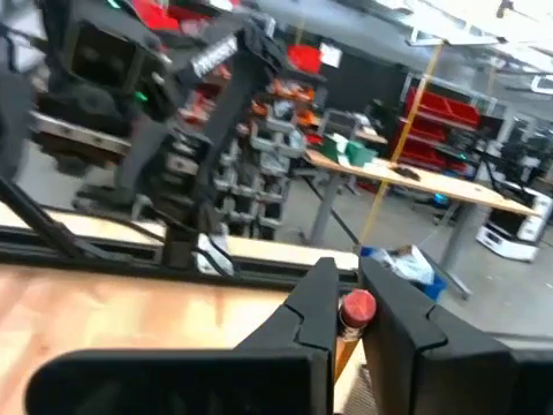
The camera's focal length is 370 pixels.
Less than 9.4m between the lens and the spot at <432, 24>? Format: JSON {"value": true}
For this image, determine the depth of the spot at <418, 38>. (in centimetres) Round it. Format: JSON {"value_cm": 463}
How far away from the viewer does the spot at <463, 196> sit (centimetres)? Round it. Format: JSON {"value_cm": 243}
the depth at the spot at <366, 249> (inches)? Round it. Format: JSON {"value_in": 106}
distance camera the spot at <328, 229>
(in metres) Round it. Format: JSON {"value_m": 3.28}
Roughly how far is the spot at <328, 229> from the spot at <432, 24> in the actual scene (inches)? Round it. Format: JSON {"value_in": 125}
